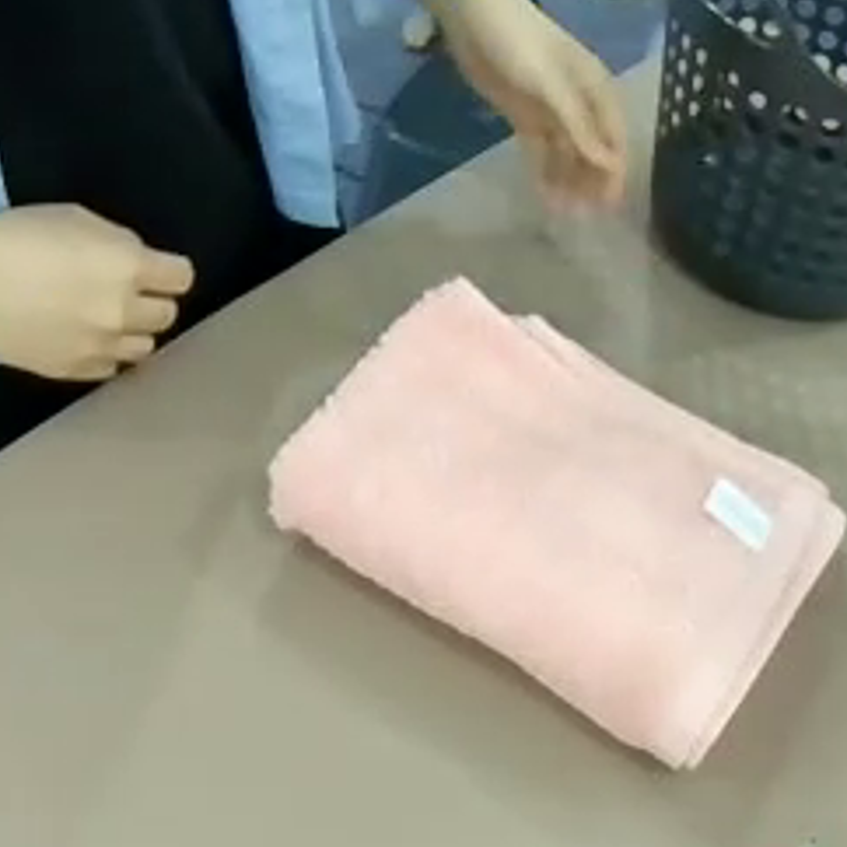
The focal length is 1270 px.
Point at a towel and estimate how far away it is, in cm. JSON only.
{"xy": [617, 544], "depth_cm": 61.3}
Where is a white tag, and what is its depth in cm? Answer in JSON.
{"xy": [733, 509], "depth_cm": 63.4}
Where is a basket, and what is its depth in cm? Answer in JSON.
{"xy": [803, 159], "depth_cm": 69.9}
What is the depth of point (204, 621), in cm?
65.2
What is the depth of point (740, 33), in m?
0.662
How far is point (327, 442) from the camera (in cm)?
65.3
